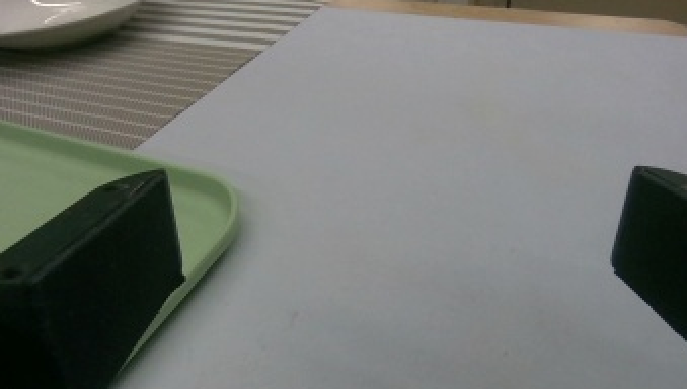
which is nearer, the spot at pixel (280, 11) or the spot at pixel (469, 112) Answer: spot at pixel (469, 112)
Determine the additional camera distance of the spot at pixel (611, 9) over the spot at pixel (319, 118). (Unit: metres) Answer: 0.993
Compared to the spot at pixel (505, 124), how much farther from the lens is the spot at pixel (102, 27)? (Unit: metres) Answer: 0.135
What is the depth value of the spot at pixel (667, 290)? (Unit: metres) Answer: 0.065
